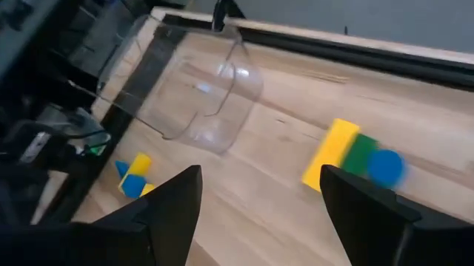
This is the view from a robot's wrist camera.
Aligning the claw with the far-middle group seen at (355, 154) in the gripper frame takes 119 millimetres to the right and 64 millimetres down.
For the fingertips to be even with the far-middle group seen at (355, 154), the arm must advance 154 millimetres.
